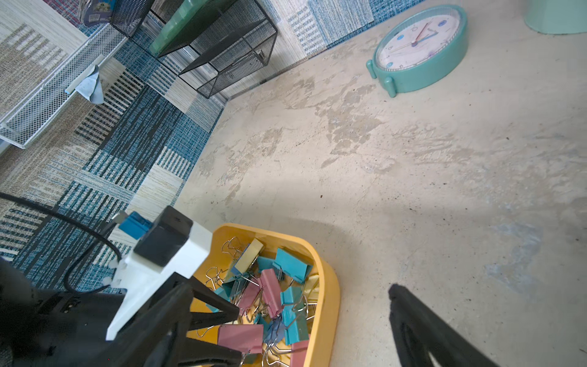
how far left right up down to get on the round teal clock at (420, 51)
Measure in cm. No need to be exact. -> 19 cm right; 11 cm up.
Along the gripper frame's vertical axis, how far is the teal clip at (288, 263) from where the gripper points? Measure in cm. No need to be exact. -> 13 cm down.
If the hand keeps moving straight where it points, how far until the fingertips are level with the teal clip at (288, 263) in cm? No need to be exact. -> 15 cm.
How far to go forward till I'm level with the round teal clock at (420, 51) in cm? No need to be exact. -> 29 cm.
